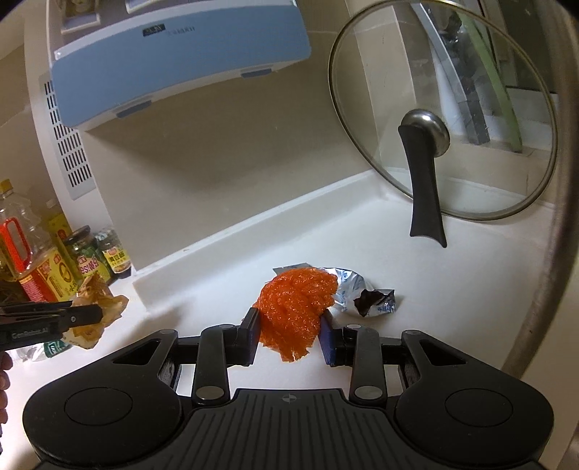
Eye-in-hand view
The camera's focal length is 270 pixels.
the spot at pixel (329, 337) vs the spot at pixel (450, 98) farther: the spot at pixel (450, 98)
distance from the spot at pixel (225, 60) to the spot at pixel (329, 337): 29 cm
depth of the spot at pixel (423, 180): 29 cm
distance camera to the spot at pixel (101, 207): 47 cm
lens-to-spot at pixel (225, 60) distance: 24 cm
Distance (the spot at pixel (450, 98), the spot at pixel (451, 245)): 23 cm
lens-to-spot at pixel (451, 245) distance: 32 cm
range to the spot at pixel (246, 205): 39 cm
